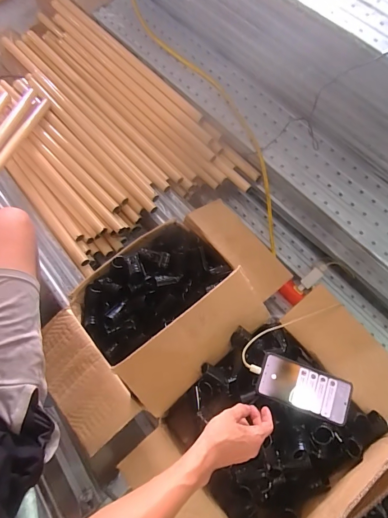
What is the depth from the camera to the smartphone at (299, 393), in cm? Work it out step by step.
Edge pixels: (260, 372), (349, 406)
True size parallel to the image plane ≈ 17.0 cm
Size in pixels = √((349 − 260)² + (406 − 372)²) = 95 px
Focal length ≈ 340 px
Distance = focal length × true size ÷ size in pixels = 340 × 17.0 ÷ 95 = 60.8 cm
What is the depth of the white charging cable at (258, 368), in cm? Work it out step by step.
Edge pixels: (252, 373), (338, 303)
True size parallel to the image plane ≈ 21.7 cm
Size in pixels = √((338 − 252)² + (373 − 303)²) = 111 px
Distance = focal length × true size ÷ size in pixels = 340 × 21.7 ÷ 111 = 66.5 cm
